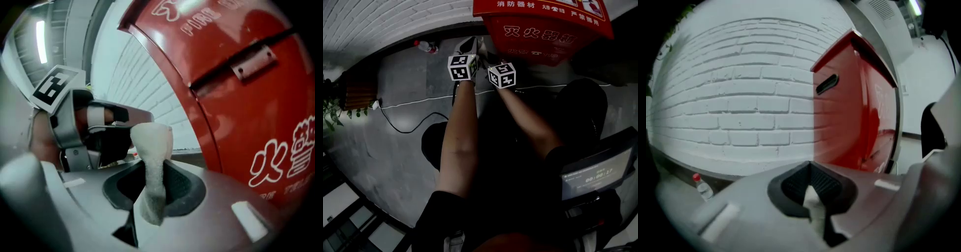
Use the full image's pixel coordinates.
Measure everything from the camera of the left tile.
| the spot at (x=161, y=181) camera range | 3.3in. |
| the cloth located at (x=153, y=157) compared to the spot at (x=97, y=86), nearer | The cloth located at (x=153, y=157). |
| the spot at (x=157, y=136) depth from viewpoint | 3.8in. |
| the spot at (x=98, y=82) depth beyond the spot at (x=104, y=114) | 43.1in. |
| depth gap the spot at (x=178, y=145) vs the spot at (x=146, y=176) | 11.6in. |
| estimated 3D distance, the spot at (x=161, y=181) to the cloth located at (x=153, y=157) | 1.4in. |
